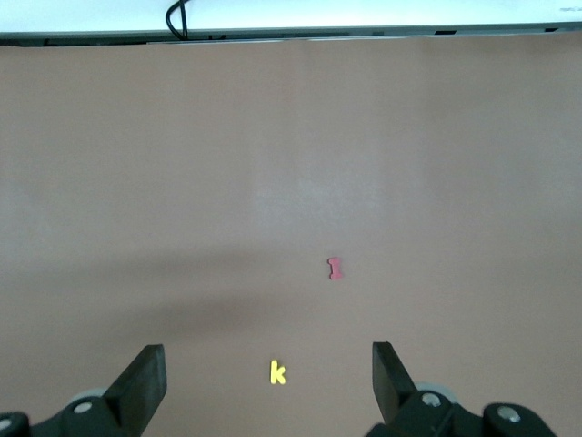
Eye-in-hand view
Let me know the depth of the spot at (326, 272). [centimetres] ~53.2 centimetres
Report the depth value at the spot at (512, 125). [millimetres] ~560 millimetres
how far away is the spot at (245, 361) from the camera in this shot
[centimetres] ~52.0 centimetres
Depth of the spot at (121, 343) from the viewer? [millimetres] ~505 millimetres
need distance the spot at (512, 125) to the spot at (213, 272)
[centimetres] ~52.5 centimetres
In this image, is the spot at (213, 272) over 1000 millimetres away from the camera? No
